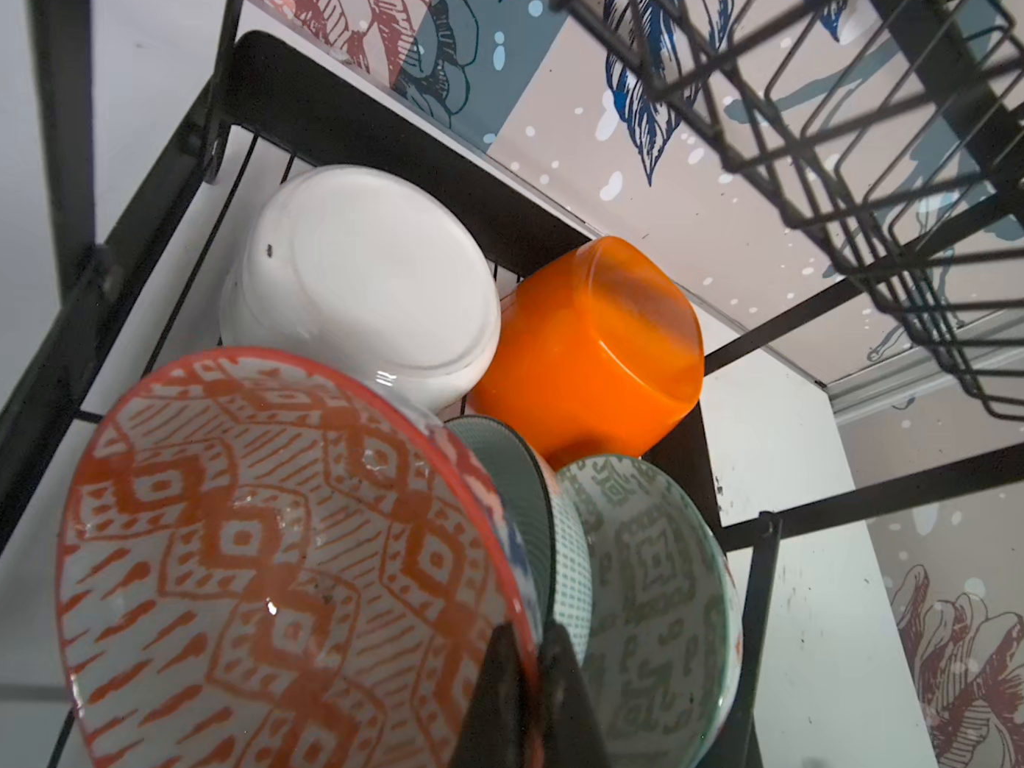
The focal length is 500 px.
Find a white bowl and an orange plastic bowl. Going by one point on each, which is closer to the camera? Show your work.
White bowl: pixel (358, 285), depth: about 18.2 cm
Orange plastic bowl: pixel (594, 379), depth: about 22.2 cm
Compare the depths: 18.2 < 22.2
Answer: white bowl
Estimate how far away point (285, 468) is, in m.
0.134
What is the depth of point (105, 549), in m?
0.118
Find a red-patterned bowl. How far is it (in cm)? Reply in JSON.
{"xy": [294, 572], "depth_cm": 14.1}
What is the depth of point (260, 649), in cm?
13.5
